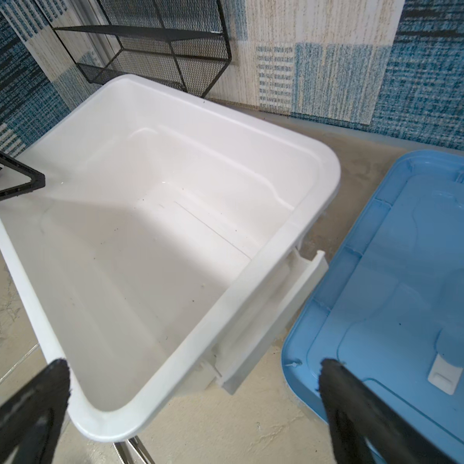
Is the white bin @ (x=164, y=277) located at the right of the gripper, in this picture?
no
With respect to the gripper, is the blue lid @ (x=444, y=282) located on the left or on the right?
The blue lid @ (x=444, y=282) is positioned to the gripper's right.
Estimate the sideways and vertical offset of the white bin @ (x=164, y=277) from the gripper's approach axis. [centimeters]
The sideways and vertical offset from the gripper's axis to the white bin @ (x=164, y=277) is 4.0 cm to the left and 13.9 cm down.
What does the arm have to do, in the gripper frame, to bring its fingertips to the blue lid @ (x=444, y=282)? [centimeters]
In the end effector's own frame, reaching the blue lid @ (x=444, y=282) takes a move of 26.1 cm to the right, 8.0 cm down and 15.3 cm forward.
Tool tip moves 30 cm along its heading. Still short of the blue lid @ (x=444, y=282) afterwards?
no
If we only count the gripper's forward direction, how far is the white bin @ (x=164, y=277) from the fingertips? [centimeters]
Moving straight along its axis, the tool tip reaches the level of the white bin @ (x=164, y=277) after 24.3 cm.
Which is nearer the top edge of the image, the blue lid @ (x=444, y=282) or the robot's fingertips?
The blue lid @ (x=444, y=282) is nearer the top of the image than the robot's fingertips.
